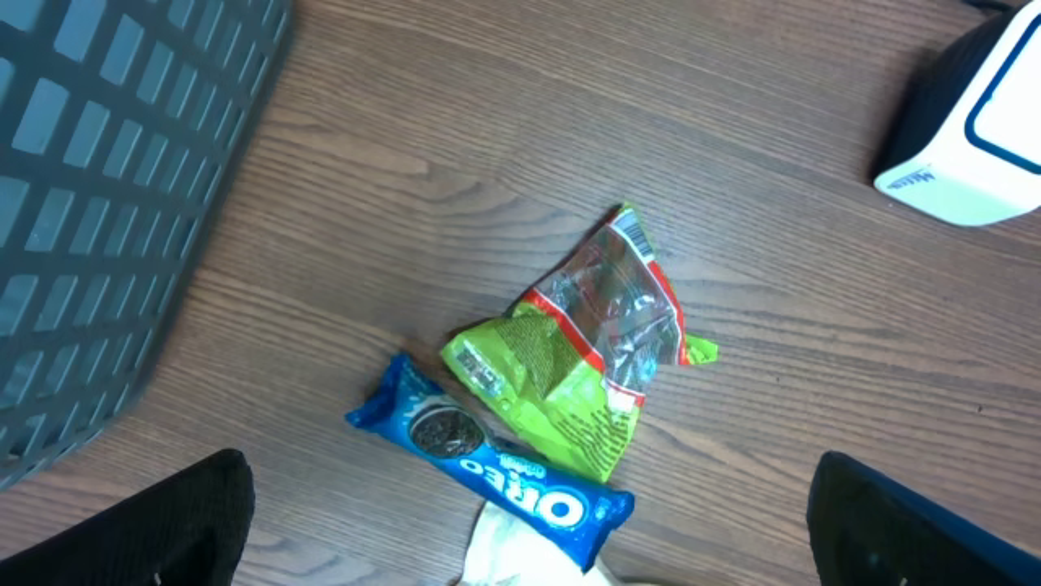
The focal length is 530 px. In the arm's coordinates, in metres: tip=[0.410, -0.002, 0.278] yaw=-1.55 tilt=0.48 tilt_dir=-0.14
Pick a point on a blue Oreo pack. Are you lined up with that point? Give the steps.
Blue Oreo pack: pixel (573, 510)
Spot straight below the gripper: (489, 353)
Error right in the image ≈ 0.055 m
Error up in the image ≈ -0.100 m
Image right, in the arm's axes = (cos(yaw), sin(yaw)) = (cos(-1.55), sin(-1.55)) = (0.021, -1.000)
Image up, in the arm's axes = (-sin(yaw), cos(yaw)) = (1.000, 0.021)
Move = error right × image right + error up × image up = 0.055 × (0.021, -1.000) + (-0.100) × (1.000, 0.021) = (-0.099, -0.057) m
Goal = tip + move = (0.410, -0.002) + (-0.099, -0.057) = (0.311, -0.059) m
Distance to move = √((-0.099)² + (-0.057)²) = 0.114 m
Lined up (within 0.02 m)? 0.114 ≥ 0.02, so no
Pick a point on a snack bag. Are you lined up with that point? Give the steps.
Snack bag: pixel (558, 363)
Spot straight below the gripper: (489, 353)
Error right in the image ≈ 0.045 m
Error up in the image ≈ -0.006 m
Image right, in the arm's axes = (cos(yaw), sin(yaw)) = (cos(-1.55), sin(-1.55)) = (0.021, -1.000)
Image up, in the arm's axes = (-sin(yaw), cos(yaw)) = (1.000, 0.021)
Move = error right × image right + error up × image up = 0.045 × (0.021, -1.000) + (-0.006) × (1.000, 0.021) = (-0.005, -0.045) m
Goal = tip + move = (0.410, -0.002) + (-0.005, -0.045) = (0.405, -0.047) m
Distance to move = √((-0.005)² + (-0.045)²) = 0.045 m
Lined up (within 0.02 m)? 0.045 ≥ 0.02, so no
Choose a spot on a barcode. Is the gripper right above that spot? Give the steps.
Barcode: pixel (627, 222)
Spot straight below the gripper: (489, 353)
Error right in the image ≈ 0.092 m
Error up in the image ≈ 0.088 m
Image right, in the arm's axes = (cos(yaw), sin(yaw)) = (cos(-1.55), sin(-1.55)) = (0.021, -1.000)
Image up, in the arm's axes = (-sin(yaw), cos(yaw)) = (1.000, 0.021)
Move = error right × image right + error up × image up = 0.092 × (0.021, -1.000) + 0.088 × (1.000, 0.021) = (0.090, -0.090) m
Goal = tip + move = (0.410, -0.002) + (0.090, -0.090) = (0.500, -0.092) m
Distance to move = √(0.090² + (-0.090)²) = 0.127 m
Lined up (within 0.02 m)? 0.127 ≥ 0.02, so no
